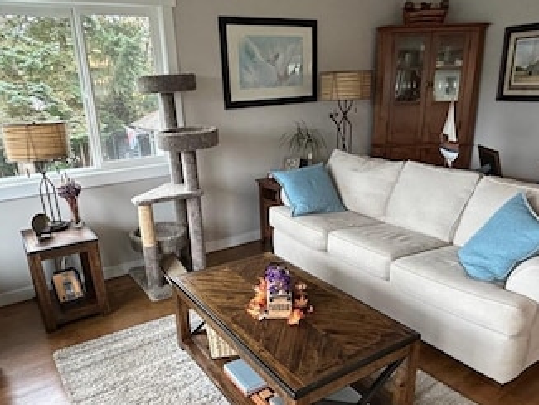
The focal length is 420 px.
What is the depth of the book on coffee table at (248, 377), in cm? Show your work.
Edges: (229, 361), (258, 392)
True size ≈ 18.6 cm
Size in the image = √((258 - 229)² + (392 - 361)²) = 42 px
Depth = focal length × true size / size in the image = 420 × 18.6 / 42 = 186.0 cm
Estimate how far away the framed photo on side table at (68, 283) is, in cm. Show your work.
Edges: (63, 269), (72, 302)
True size ≈ 21.6 cm
Size in the image = √((72 - 63)² + (302 - 269)²) = 34 px
Depth = focal length × true size / size in the image = 420 × 21.6 / 34 = 266.8 cm
